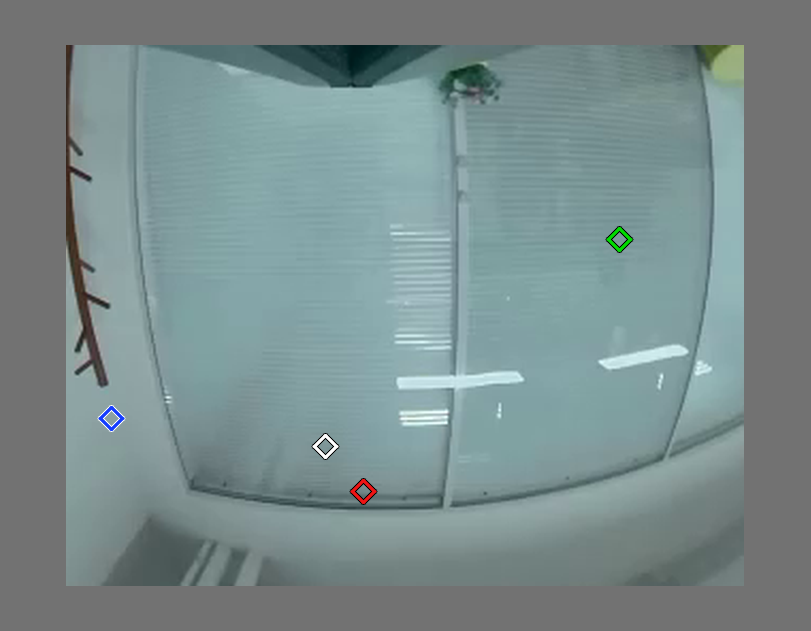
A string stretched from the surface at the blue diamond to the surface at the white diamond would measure 0.750 m.
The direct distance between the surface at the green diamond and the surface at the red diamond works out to 1.201 m.
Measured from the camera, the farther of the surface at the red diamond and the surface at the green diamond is the surface at the red diamond.
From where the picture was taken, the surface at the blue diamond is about 0.860 m away.
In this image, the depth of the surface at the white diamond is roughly 1.044 m.
